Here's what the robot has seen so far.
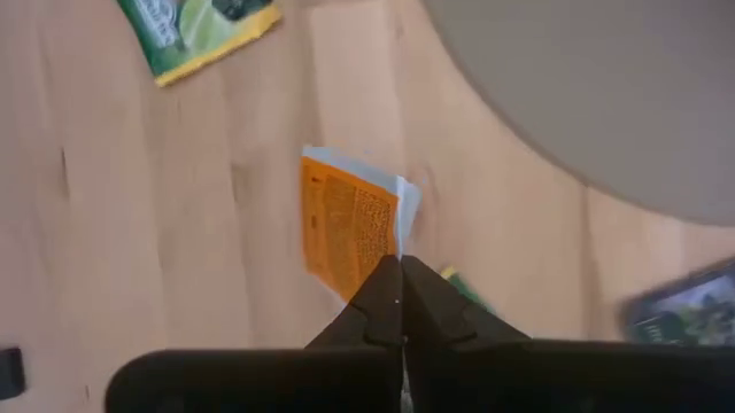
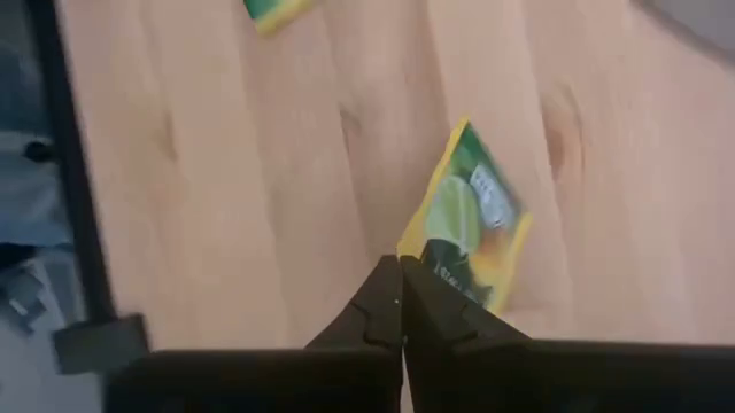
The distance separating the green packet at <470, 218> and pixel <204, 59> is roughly 0.159 m.
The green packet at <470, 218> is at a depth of 0.136 m.
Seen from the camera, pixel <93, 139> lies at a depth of 0.208 m.
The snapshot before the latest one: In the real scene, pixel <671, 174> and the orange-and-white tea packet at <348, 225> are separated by 0.173 m, point to point.
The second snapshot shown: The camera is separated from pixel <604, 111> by 0.163 m.
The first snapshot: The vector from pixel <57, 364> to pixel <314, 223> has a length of 0.182 m.
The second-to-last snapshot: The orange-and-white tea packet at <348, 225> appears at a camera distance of 0.127 m.
